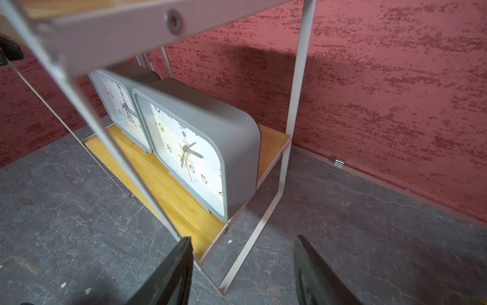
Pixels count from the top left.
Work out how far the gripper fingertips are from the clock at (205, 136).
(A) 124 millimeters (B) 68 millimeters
B
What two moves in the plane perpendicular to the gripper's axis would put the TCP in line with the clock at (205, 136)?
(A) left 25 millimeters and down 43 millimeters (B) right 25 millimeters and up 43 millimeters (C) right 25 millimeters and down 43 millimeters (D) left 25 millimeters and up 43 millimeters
D
